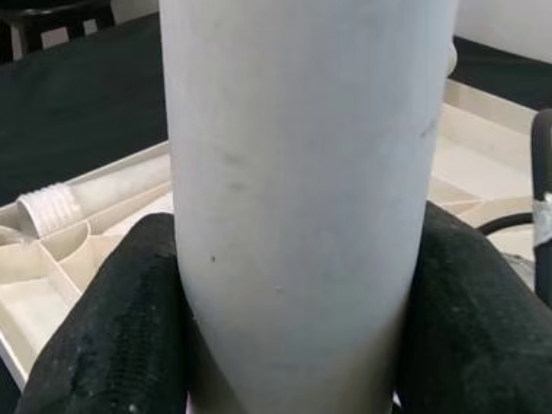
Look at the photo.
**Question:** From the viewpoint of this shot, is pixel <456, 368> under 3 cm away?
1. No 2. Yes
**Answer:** 1

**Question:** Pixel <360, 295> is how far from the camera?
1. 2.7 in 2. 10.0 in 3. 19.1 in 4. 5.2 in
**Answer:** 1

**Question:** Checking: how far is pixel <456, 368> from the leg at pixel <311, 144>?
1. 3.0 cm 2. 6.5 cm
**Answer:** 1

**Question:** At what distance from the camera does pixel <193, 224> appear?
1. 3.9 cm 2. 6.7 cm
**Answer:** 2

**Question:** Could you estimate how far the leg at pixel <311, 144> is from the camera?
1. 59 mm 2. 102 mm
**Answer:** 1

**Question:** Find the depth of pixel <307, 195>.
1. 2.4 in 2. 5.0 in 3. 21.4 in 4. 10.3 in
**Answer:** 1

